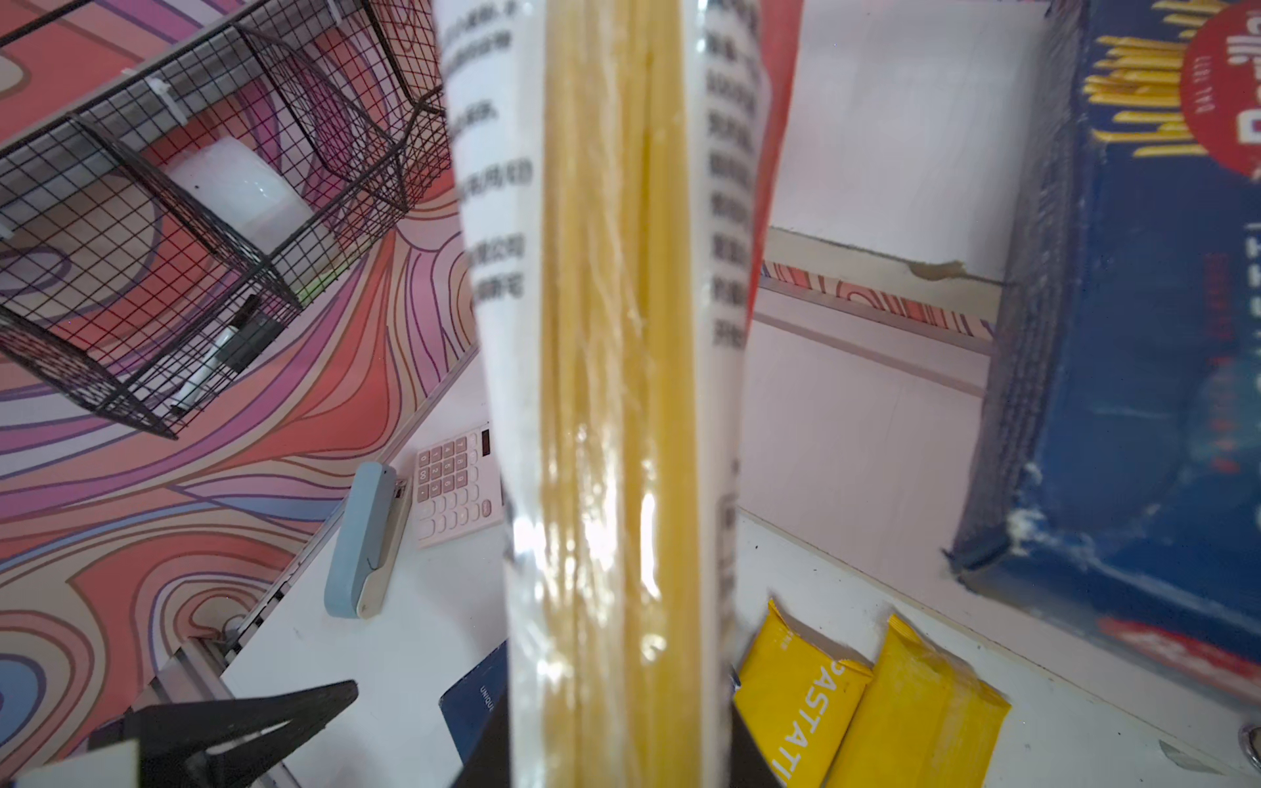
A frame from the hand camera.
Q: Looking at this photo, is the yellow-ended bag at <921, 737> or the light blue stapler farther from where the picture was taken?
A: the light blue stapler
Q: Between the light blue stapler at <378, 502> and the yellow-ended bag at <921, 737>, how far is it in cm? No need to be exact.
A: approximately 52 centimetres
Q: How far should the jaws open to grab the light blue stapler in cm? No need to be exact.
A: approximately 6 centimetres
